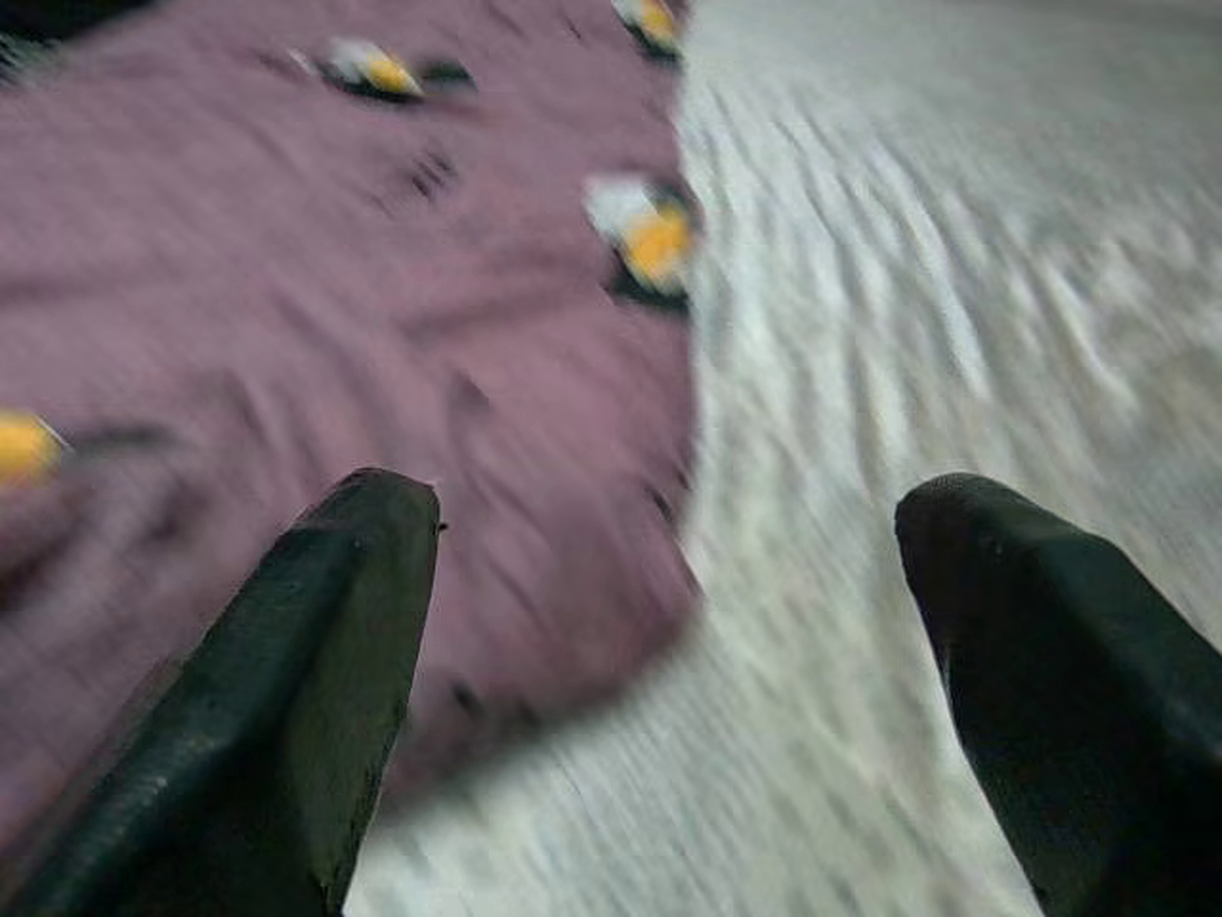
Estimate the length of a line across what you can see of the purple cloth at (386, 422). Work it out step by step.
Real span ~ 24.0 cm
Endpoints: (50, 422), (690, 422)
Span in pixels = 690 - 50 = 640 px
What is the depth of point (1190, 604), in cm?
29.9
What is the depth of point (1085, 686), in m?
0.065
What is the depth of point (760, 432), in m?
0.358
